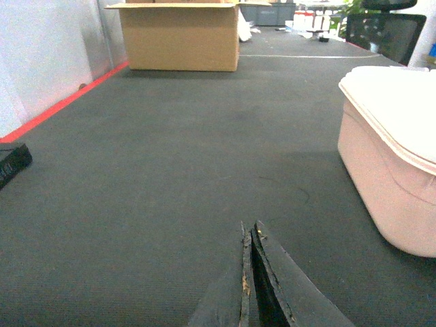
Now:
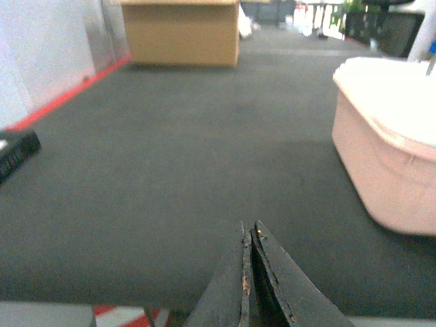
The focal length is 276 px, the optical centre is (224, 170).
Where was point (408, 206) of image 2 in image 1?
[426, 229]
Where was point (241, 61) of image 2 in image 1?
[241, 66]
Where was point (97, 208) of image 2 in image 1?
[89, 228]
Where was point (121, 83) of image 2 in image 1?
[118, 90]
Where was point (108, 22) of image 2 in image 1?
[105, 26]
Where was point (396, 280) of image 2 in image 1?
[415, 311]
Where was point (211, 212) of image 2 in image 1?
[211, 232]
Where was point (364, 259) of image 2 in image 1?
[377, 287]
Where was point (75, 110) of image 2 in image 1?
[70, 118]
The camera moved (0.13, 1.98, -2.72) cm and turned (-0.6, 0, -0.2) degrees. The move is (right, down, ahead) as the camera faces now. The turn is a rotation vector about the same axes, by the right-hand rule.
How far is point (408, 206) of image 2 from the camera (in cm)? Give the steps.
Same point in image 1: (426, 229)
Lens distortion: small
Corrected for the turn = (426, 229) rotated by (0.6, 0, 0.2) degrees = (425, 227)
Disparity in y = 227 - 206 = 21 px
Pixels from centre = 227 - 170 = 57 px
Depth = (focal length * move down - pixels from centre * move ahead) / disparity = (276 * 1.98 - 57 * (-2.72)) / 21 = (546.48 - (-155.04)) / 21 = 701.52 / 21 = 33.4 cm
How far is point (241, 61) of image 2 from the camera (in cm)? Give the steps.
Same point in image 1: (241, 66)
Lens distortion: small
Corrected for the turn = (241, 66) rotated by (0.6, 0, 0.2) degrees = (241, 63)
Disparity in y = 63 - 61 = 2 px, too small to triangulate
Estimated depth ≈ 125.3 cm
